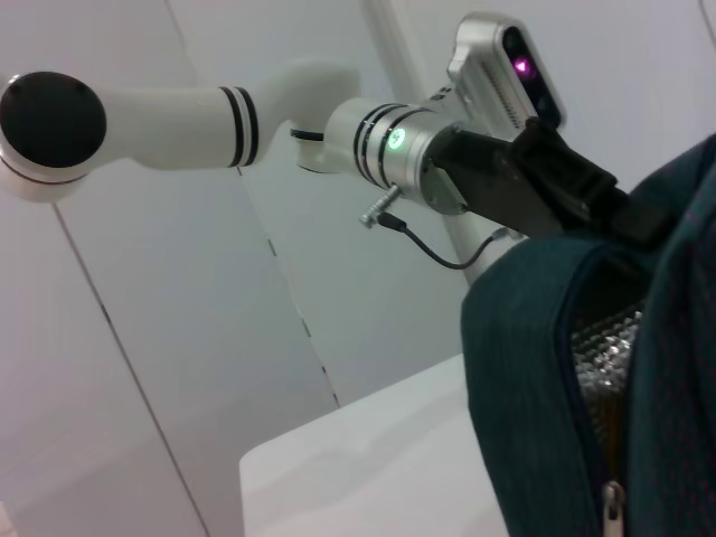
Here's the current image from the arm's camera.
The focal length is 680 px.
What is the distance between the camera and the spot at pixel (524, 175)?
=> 338 millimetres.
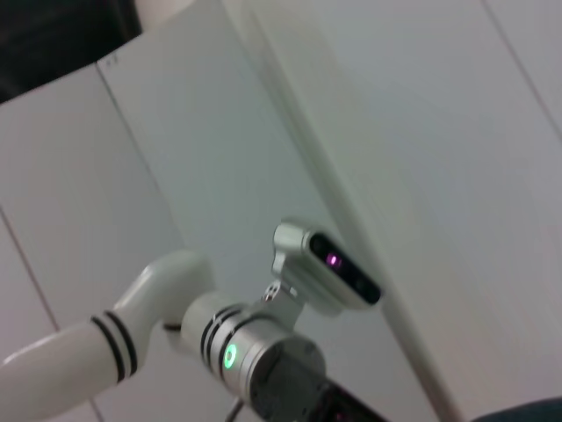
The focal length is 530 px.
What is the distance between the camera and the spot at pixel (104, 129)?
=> 1353 millimetres.
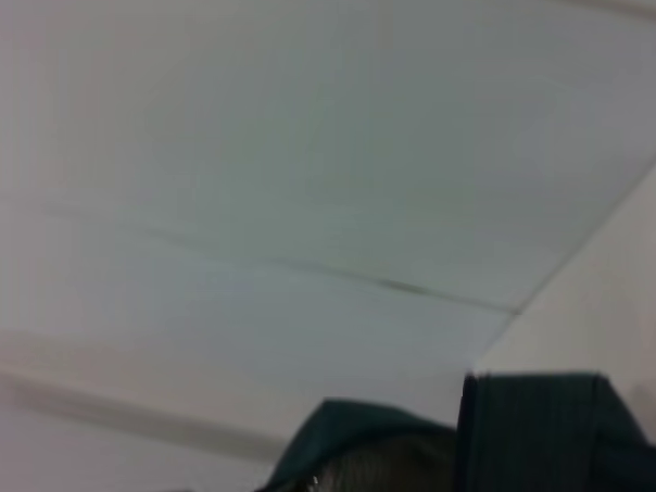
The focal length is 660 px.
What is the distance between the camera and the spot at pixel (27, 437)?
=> 1305 millimetres.
